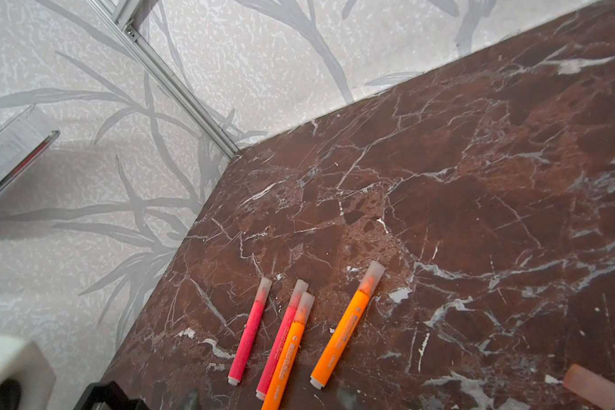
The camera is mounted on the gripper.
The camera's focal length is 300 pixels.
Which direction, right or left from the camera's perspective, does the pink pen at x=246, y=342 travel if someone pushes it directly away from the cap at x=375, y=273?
Left.

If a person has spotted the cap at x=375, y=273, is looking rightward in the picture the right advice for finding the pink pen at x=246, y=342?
No.

